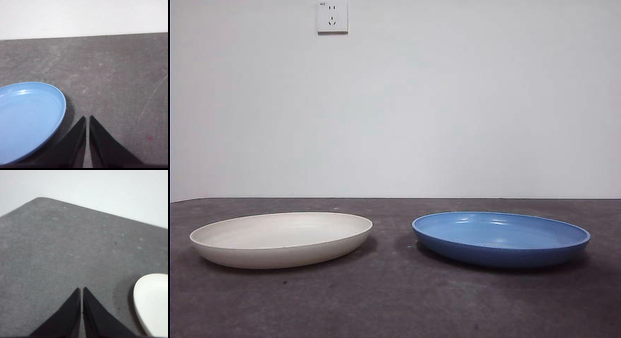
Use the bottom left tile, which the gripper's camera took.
Input: If I want the fingers aimed exactly at the white plate at [165, 304], how do I shift them without going forward? Reply in plain English.
Output: I'd say 6.2 inches right and 4.9 inches down.
Input: Determine the axial distance between the fingertips and the white plate at [165, 304]. Reply in plain English.
Output: Roughly 5.7 inches.
